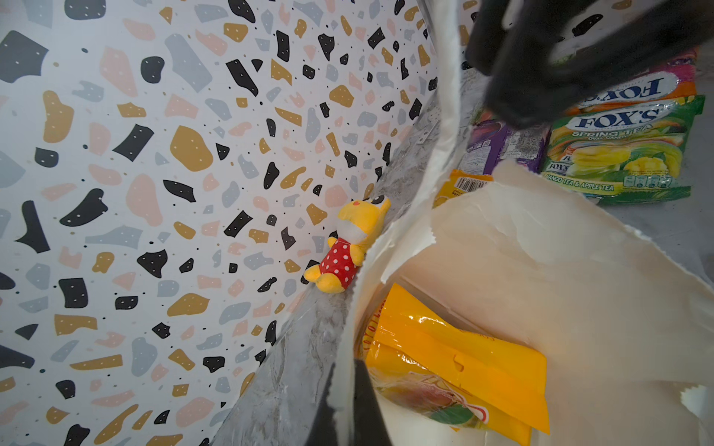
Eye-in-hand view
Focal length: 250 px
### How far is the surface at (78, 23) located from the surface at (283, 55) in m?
Around 0.272 metres.

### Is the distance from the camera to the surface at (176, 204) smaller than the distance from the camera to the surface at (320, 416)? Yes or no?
No.

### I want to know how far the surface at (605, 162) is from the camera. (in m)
Around 0.293 metres.

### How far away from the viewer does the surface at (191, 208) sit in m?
Around 0.426 metres.

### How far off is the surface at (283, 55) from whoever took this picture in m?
Around 0.467 metres.

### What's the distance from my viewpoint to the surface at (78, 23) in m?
Around 0.317 metres.

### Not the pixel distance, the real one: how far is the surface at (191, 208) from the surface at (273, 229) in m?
Around 0.149 metres.

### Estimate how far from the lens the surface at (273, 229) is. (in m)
Around 0.520 metres.

